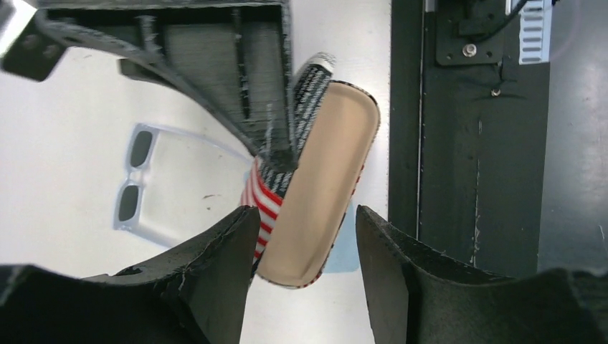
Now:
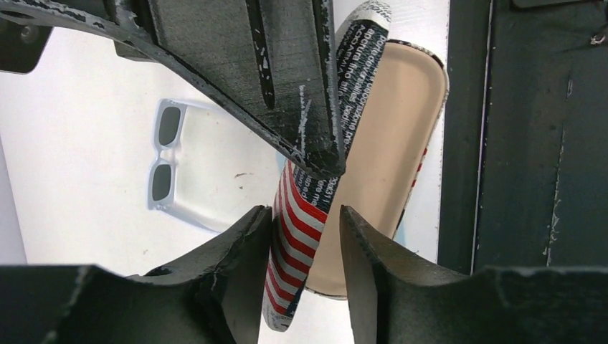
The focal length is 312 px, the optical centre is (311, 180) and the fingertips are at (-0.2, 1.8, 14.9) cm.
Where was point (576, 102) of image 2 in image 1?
[485, 138]
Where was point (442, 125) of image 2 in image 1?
[386, 153]
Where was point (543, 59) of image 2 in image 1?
[460, 104]
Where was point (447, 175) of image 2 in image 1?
[393, 197]
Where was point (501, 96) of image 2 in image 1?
[432, 131]
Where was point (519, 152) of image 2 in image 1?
[447, 177]
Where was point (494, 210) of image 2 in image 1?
[430, 225]
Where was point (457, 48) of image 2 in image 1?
[397, 92]
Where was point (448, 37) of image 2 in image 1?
[390, 83]
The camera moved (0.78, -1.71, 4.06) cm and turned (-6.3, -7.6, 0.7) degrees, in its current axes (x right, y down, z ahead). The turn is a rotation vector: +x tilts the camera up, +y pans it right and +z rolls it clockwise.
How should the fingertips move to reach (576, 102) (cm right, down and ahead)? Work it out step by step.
In image 1: (485, 138)
Lens distortion: small
With the camera's turn undone = (485, 138) rotated by (6.3, 7.6, -0.7) degrees = (548, 94)
Parallax in x = 548 - 576 = -28 px
Pixels from centre = 548 - 311 = 237 px
Depth = (focal length * move right - pixels from centre * move ahead) / parallax = (312 * 0.78 - 237 * 4.06) / (-28) = (243.36 - 962.22) / (-28) = -718.86 / (-28) = 25.7 cm
Right of the camera ≈ 22.0 cm
Down from the camera ≈ -6.6 cm
From the fingertips = (right, down, depth) - fingertips = (22.0, -6.6, 25.7) - (-0.2, 1.8, 14.9) = (22.2, -8.4, 10.8) cm
Between the fingers? no
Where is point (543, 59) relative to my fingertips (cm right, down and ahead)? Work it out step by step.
In image 1: (460, 104)
Lens distortion: small
With the camera's turn undone = (460, 104) rotated by (6.3, 7.6, -0.7) degrees = (520, 56)
Parallax in x = 520 - 543 = -23 px
Pixels from centre = 520 - 311 = 209 px
Depth = (focal length * move right - pixels from centre * move ahead) / parallax = (312 * 0.78 - 209 * 4.06) / (-23) = (243.36 - 848.54) / (-23) = -605.18 / (-23) = 26.3 cm
Right of the camera ≈ 19.8 cm
Down from the camera ≈ -10.4 cm
From the fingertips = (right, down, depth) - fingertips = (19.8, -10.4, 26.3) - (-0.2, 1.8, 14.9) = (20.0, -12.2, 11.4) cm
Between the fingers? no
